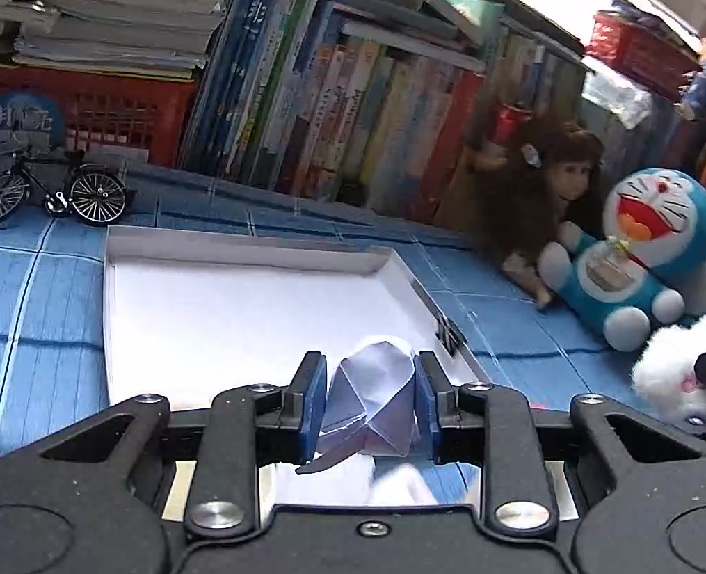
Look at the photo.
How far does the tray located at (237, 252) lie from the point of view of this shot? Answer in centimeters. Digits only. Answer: 48.8
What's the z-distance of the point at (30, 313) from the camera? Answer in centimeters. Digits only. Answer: 34.9
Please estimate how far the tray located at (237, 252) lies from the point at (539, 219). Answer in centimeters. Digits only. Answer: 40.1
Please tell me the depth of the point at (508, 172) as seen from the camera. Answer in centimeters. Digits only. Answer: 65.5
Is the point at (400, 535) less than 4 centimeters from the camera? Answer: No.
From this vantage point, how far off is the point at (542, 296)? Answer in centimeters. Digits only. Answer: 64.4
